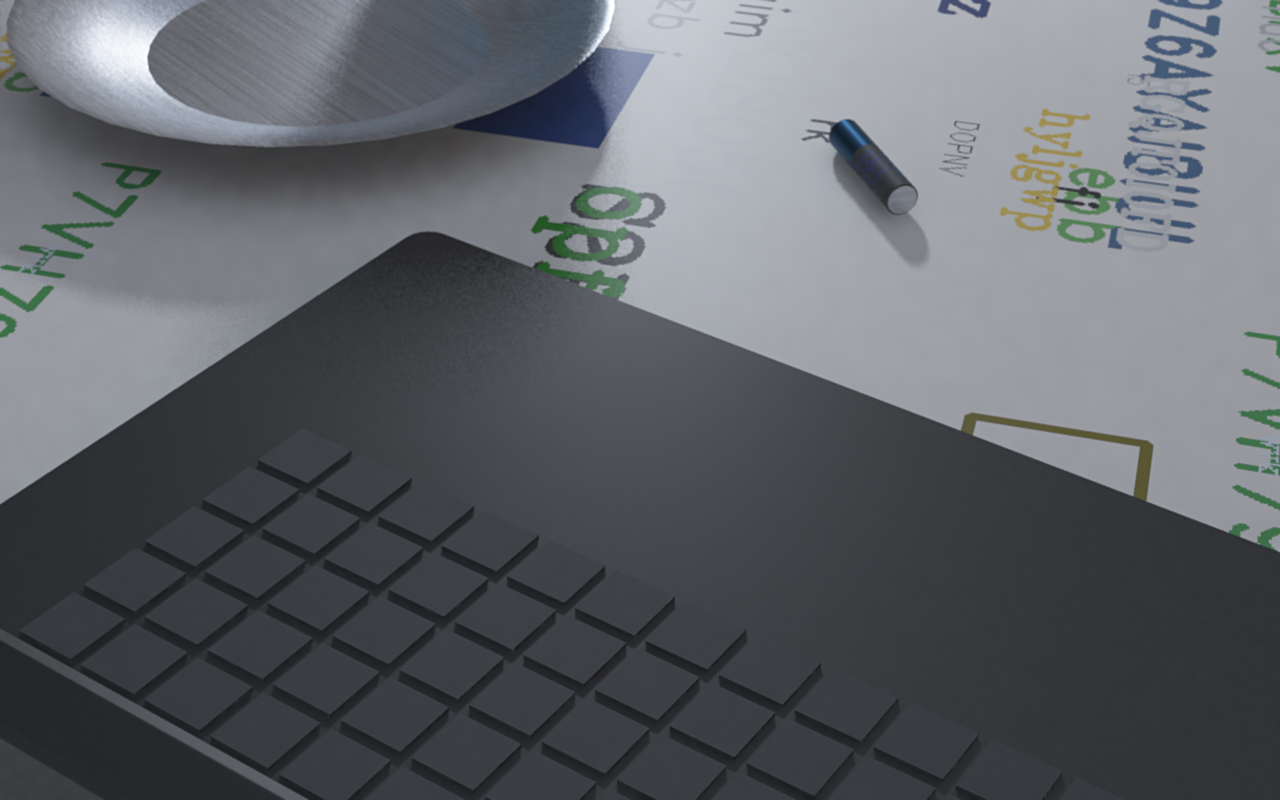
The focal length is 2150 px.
Input: From this vantage point, how far off is the point at (870, 181)? In m, please.
Output: It's 0.649 meters away.
Input: how much further back is the battery at (873, 167) compared to the point at (1099, 512)
In m, please.
Output: The battery at (873, 167) is farther by 0.141 meters.
Input: camera to the point at (352, 645) distance pls
In m, please.
Output: The depth is 0.467 meters.
Input: Can you see whether the point at (36, 786) or the point at (217, 698) is farther from the camera?
Output: The point at (217, 698) is more distant.
Input: Distance of the point at (565, 169) from the lens? In m, please.
Output: About 0.666 meters.
Input: How far is the point at (1027, 671) from me, looking through this camera? In m, please.
Output: 0.463 meters, roughly.
